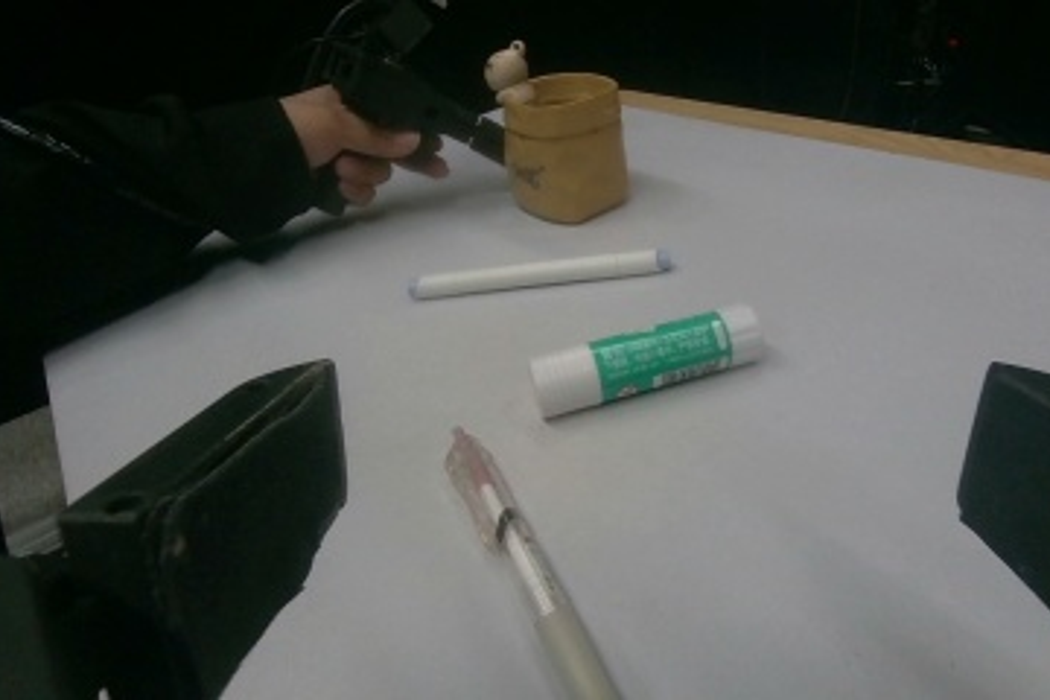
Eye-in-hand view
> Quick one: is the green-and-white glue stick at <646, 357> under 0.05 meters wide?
Yes.
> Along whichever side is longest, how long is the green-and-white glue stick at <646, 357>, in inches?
3.8 inches.
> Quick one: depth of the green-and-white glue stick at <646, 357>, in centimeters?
25.3 centimeters.
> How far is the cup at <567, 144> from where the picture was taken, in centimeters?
38.4 centimeters.
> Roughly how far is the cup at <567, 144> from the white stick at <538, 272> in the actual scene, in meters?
0.092 meters.
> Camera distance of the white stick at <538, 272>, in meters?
0.346 meters.
